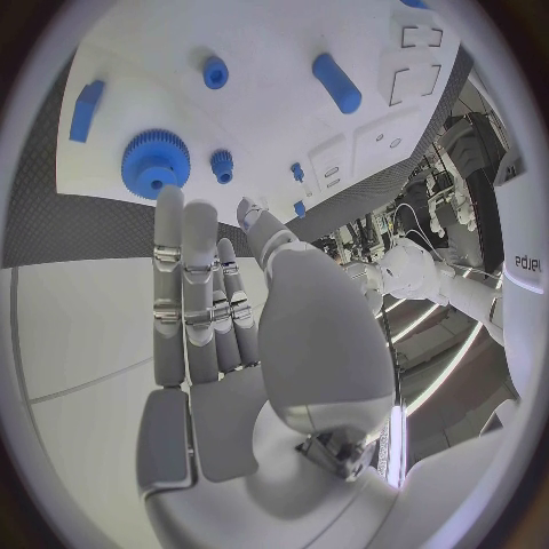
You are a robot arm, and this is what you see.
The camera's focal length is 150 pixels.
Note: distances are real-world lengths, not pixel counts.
The spot at pixel [134, 238] from the spot at pixel [257, 176], distance? Round it. Spell it out. Nineteen centimetres.
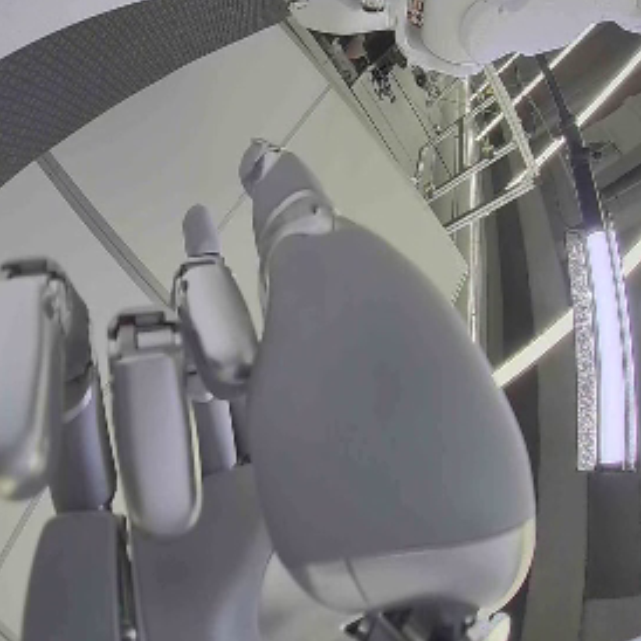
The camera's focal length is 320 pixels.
The spot at pixel [314, 153] from the spot at pixel [99, 76], distance? Round it. Spell it out. One hundred four centimetres.
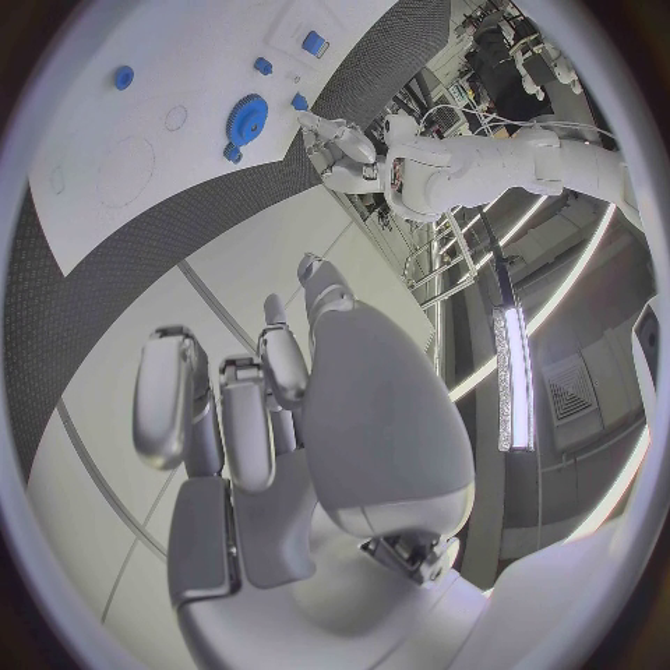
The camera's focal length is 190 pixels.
The spot at pixel [471, 339] from the spot at pixel [235, 190], distance? Round it. Spell it out. Two hundred eighty centimetres.
